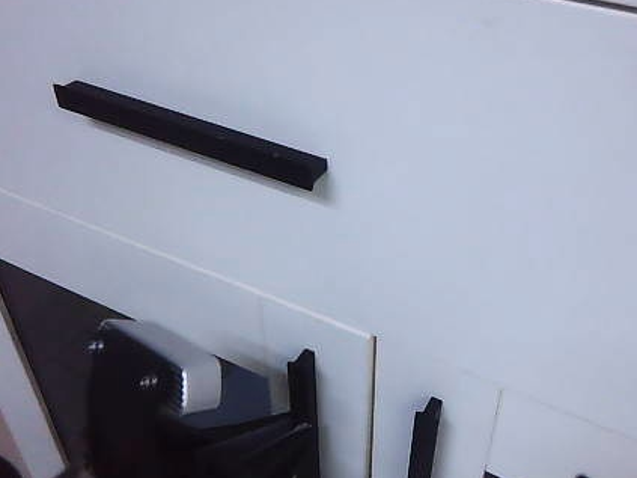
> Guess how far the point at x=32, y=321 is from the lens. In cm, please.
55.8 cm
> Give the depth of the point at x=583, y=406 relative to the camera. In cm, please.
30.4 cm
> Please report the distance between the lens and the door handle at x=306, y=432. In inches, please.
15.7 in
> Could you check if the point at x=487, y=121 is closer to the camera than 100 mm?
no
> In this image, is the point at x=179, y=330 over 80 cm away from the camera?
no
